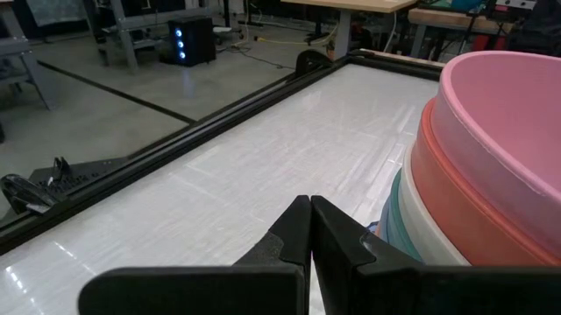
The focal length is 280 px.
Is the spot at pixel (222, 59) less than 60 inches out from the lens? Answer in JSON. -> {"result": false}
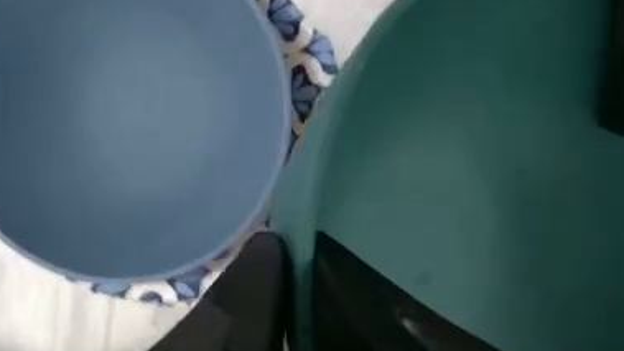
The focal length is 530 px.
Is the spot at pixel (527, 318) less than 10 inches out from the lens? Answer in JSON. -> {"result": true}
